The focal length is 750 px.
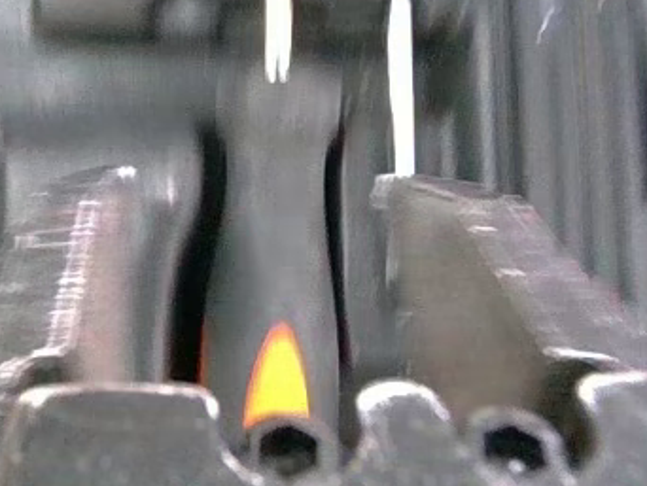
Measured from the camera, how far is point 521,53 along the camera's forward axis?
13.8cm

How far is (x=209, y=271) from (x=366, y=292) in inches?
1.12

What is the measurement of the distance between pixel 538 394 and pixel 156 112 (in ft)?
0.283

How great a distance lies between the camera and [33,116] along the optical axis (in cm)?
12.7

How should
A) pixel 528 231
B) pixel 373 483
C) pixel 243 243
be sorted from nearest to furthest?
pixel 373 483
pixel 528 231
pixel 243 243

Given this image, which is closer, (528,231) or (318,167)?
(528,231)

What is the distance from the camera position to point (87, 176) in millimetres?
104

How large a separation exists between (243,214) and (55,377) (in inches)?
2.68

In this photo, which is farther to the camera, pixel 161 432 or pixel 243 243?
pixel 243 243

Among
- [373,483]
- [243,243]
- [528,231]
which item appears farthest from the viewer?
[243,243]

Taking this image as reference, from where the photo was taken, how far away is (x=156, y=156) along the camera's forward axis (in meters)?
0.128

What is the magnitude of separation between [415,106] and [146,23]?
0.052 m

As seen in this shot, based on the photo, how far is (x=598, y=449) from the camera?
0.058m

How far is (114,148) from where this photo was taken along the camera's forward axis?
127 millimetres

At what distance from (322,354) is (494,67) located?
0.197 feet

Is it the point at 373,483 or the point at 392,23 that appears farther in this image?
the point at 392,23

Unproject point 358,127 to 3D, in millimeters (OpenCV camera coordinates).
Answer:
(6, -21, 138)

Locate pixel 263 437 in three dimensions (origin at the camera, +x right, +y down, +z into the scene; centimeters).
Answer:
(-0.5, 1.6, 6.1)

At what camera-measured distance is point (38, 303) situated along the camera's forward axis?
0.214 feet

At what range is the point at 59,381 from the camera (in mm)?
64

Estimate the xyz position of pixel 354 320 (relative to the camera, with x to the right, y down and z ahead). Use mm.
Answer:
(5, 14, 137)

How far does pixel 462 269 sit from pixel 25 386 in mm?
46

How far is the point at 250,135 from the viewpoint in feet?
0.428
